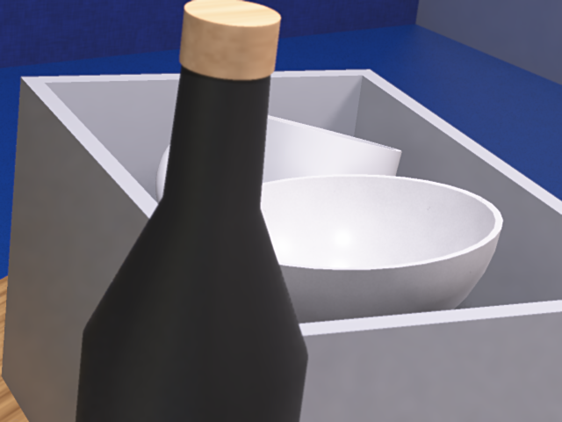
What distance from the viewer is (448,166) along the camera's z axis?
869mm

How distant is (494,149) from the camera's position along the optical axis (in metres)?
3.46

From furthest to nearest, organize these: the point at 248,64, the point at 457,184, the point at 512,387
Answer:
the point at 457,184 > the point at 512,387 > the point at 248,64

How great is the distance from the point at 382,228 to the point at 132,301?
0.28 m

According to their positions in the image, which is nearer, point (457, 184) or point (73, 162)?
point (73, 162)

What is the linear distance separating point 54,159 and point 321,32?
10.848 feet

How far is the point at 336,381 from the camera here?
646 millimetres

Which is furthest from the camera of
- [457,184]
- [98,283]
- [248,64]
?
[457,184]

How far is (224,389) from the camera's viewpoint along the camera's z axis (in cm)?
54.5

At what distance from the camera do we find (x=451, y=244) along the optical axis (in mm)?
796

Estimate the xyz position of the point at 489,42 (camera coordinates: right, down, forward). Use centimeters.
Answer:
(49.6, -40.0, 410.5)

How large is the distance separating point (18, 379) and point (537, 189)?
29.3 centimetres

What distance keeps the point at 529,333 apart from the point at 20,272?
316mm

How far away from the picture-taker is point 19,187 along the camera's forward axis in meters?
0.89

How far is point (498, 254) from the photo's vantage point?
2.725ft

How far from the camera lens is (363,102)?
94.7 centimetres

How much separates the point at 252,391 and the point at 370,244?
0.912ft

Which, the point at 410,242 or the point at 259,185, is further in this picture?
the point at 410,242

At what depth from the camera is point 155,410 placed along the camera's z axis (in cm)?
54.7

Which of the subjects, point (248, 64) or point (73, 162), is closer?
point (248, 64)

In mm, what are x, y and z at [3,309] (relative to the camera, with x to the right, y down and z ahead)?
(-162, 57, 1012)

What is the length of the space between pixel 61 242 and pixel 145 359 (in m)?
0.29

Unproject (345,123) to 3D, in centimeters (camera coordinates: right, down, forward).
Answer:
(3.6, -4.8, 95.3)
